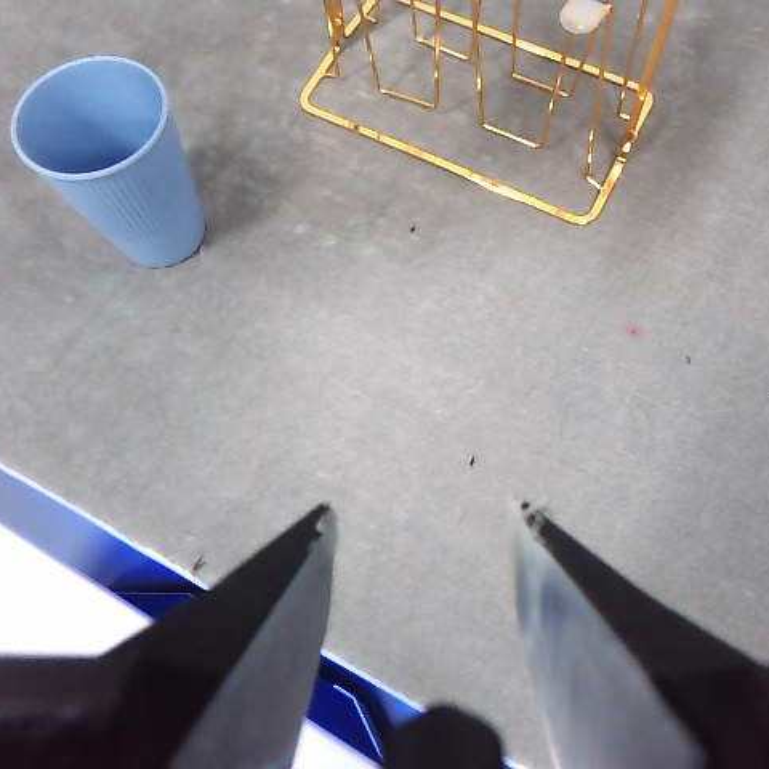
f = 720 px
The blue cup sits 39.6 cm from the gripper's fingertips.
